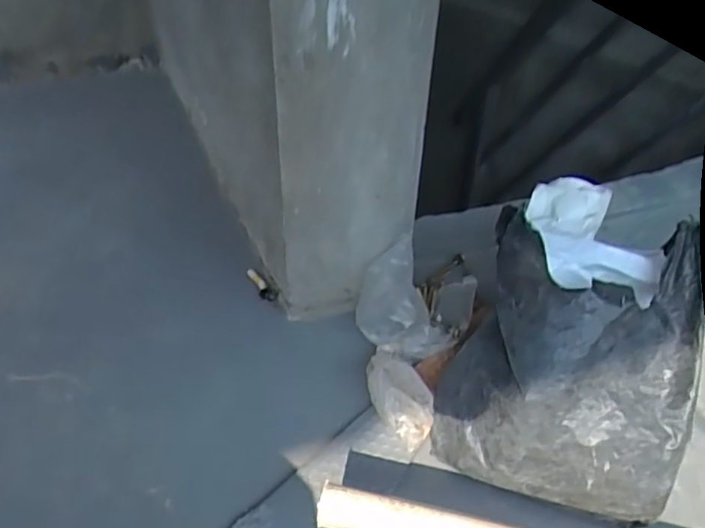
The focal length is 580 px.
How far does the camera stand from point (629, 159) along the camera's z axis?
1.07 metres

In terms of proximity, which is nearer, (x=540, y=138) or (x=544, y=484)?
(x=544, y=484)

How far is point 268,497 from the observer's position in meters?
0.46

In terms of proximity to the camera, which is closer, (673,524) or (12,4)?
(673,524)

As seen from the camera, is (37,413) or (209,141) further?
(209,141)

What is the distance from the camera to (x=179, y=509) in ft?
1.48

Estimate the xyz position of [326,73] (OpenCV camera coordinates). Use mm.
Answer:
(-20, -142, 428)

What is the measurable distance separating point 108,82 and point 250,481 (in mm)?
802

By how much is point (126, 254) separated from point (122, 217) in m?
0.07

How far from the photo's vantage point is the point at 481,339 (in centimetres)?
49.8

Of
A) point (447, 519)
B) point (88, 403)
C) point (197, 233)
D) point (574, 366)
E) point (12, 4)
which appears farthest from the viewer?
point (12, 4)

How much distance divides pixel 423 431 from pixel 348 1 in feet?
1.11

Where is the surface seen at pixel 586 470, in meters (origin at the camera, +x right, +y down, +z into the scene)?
(0.171, 0.151, 0.420)

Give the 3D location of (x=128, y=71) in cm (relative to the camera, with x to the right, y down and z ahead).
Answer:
(-38.9, -33.4, 99.9)

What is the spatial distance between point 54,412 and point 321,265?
0.901ft

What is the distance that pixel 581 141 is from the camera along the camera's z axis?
1.24 m

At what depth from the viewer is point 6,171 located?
823 millimetres

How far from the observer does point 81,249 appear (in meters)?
0.68

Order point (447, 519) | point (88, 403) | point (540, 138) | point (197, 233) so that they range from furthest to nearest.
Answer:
point (540, 138), point (197, 233), point (88, 403), point (447, 519)

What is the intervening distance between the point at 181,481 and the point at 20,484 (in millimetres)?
129

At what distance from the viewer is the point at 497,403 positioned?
0.44 meters

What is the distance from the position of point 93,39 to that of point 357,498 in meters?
0.90

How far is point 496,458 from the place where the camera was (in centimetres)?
44.4
